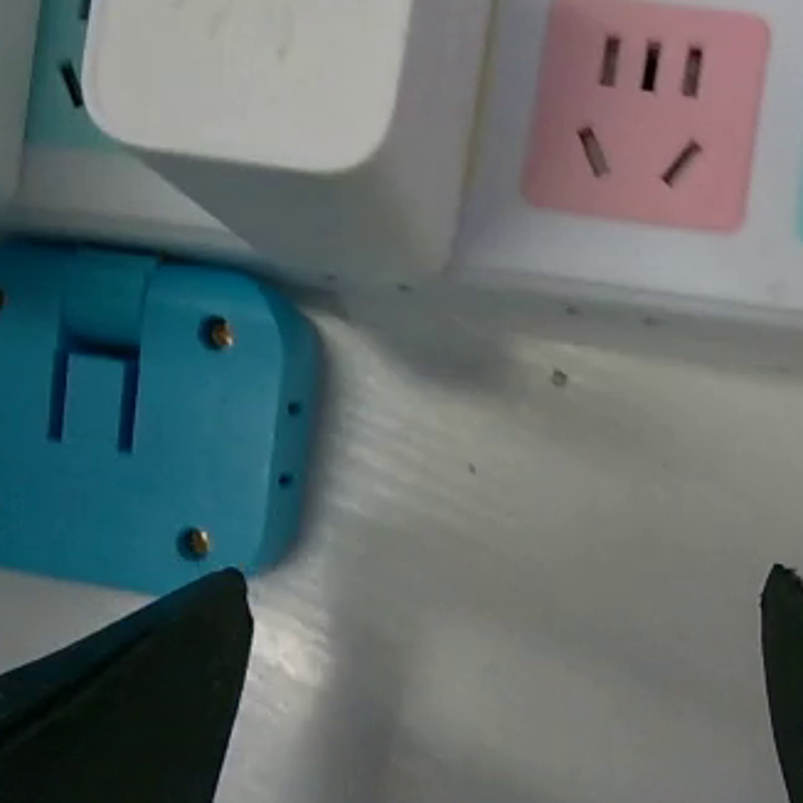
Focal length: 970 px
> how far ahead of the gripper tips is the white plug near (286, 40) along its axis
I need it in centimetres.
1.0cm
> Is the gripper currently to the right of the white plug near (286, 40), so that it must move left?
yes
